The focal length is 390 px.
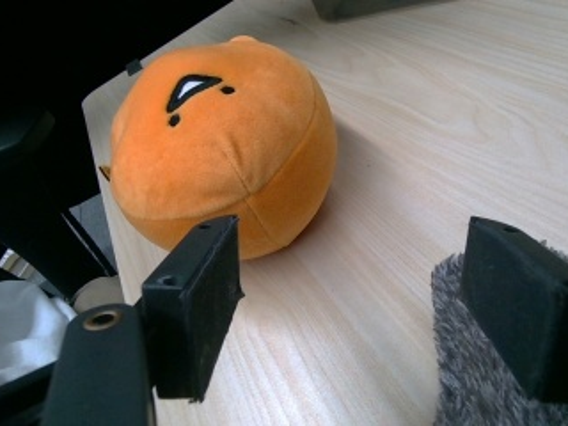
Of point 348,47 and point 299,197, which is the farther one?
point 348,47

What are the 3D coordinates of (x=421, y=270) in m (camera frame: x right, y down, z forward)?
(0.066, 0.028, 0.181)

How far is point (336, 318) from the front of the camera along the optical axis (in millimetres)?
185

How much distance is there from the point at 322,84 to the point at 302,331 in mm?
217

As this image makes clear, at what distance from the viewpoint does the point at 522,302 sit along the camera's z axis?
7.3 centimetres

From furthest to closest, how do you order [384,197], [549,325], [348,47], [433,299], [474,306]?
[348,47]
[384,197]
[433,299]
[474,306]
[549,325]

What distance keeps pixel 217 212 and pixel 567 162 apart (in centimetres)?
17.3

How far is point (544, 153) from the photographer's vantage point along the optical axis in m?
0.192

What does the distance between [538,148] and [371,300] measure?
12.2 centimetres

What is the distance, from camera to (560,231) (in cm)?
16.3

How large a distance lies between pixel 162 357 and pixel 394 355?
118 mm

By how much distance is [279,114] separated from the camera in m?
0.171

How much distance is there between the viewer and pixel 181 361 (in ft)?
0.238

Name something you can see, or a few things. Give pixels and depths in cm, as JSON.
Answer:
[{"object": "plush", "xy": [217, 141], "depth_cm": 16.3}]

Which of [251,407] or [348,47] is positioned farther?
[348,47]

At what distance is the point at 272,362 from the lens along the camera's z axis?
184 mm

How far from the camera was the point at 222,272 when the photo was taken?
0.091 meters

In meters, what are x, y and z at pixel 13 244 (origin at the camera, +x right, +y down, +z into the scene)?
(-0.313, 0.036, 0.471)
